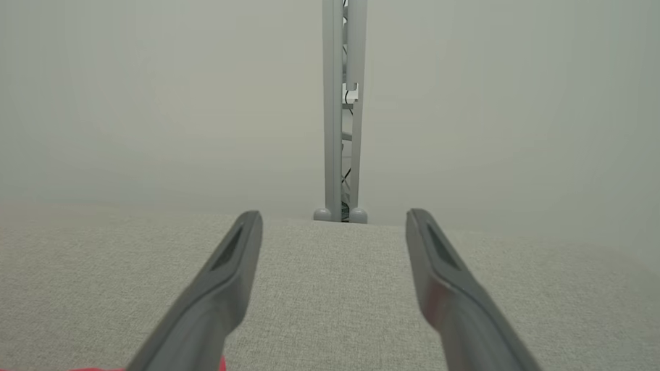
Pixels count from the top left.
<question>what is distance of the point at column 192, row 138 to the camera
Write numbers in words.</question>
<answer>Seventy-two centimetres</answer>
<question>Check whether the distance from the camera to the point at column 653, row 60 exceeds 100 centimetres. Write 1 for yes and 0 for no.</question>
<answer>0</answer>
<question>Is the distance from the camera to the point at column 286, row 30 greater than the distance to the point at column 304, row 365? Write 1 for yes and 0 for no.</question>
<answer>1</answer>
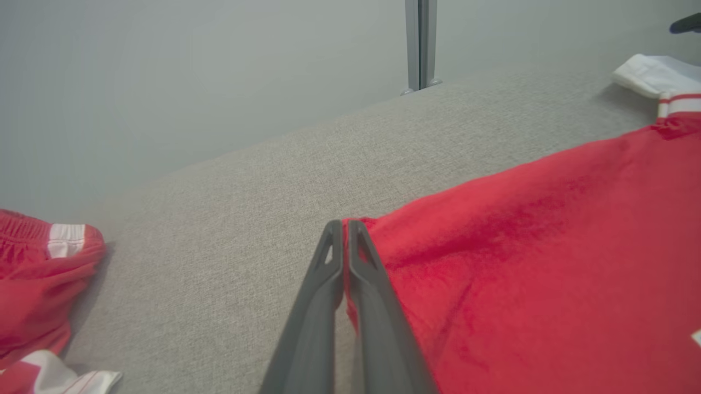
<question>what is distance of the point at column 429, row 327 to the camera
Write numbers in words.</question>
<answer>Twelve centimetres</answer>
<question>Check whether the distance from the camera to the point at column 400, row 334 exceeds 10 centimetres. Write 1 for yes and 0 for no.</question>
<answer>0</answer>
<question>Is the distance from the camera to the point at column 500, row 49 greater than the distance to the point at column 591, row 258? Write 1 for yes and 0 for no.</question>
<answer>1</answer>
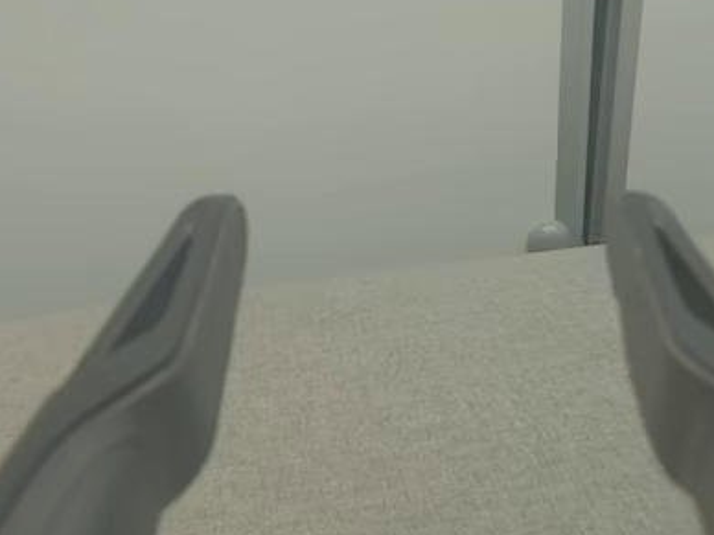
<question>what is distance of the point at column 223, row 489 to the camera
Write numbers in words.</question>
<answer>Thirty-two centimetres</answer>
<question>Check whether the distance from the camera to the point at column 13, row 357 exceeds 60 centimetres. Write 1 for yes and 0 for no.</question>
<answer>0</answer>
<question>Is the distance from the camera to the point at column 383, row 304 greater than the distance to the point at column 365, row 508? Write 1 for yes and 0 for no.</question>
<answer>1</answer>
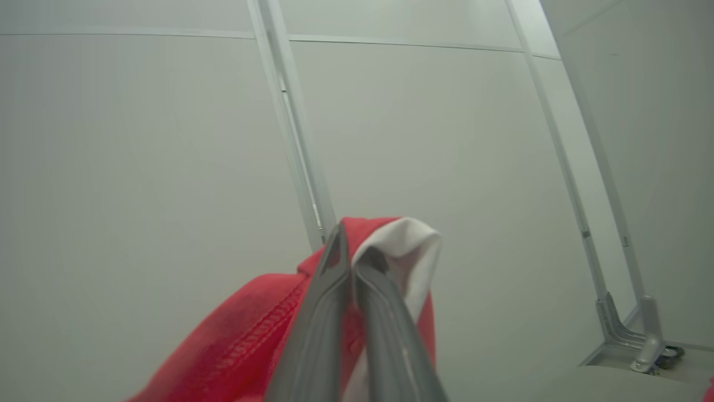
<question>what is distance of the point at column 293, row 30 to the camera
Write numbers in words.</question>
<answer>Sixty-five centimetres</answer>
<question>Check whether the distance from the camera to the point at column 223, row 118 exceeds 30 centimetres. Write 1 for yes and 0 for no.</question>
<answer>1</answer>
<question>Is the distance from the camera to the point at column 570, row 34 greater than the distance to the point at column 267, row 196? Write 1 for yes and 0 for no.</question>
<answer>1</answer>
